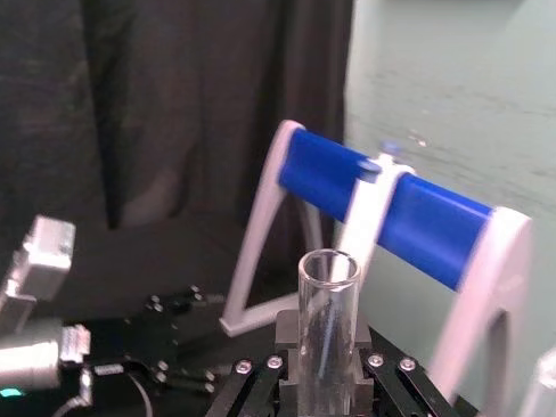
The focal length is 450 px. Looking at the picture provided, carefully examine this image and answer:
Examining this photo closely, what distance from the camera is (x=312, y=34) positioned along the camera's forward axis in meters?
0.829

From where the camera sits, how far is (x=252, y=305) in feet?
2.129

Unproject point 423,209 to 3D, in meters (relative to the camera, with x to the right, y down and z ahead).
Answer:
(0.121, 0.000, 0.371)

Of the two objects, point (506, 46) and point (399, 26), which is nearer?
point (506, 46)

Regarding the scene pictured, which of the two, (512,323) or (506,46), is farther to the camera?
(506,46)

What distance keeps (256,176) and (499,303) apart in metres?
0.619

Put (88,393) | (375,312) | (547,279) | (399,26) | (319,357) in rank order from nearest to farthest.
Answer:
(319,357) → (88,393) → (547,279) → (399,26) → (375,312)

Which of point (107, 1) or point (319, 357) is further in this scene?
point (107, 1)

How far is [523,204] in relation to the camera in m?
0.698

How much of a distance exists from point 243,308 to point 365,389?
517mm

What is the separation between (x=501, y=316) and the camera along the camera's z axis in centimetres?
36.0

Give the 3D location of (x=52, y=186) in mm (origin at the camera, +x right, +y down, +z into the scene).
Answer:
(-359, -36, 718)

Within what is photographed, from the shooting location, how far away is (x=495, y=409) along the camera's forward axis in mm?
441

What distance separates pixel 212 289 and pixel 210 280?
0.073ft

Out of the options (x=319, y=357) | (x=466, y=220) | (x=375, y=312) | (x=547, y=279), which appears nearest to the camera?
(x=319, y=357)

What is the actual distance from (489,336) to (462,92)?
479mm

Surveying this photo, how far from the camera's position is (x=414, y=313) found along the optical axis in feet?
3.083

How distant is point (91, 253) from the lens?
28.87 inches

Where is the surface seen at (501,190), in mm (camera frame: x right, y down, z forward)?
(365, -29, 722)

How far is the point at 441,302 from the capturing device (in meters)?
0.874

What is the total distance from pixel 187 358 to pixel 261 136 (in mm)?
466

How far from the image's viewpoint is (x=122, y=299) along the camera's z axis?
64.0cm

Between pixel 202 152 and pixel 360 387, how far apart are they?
739mm
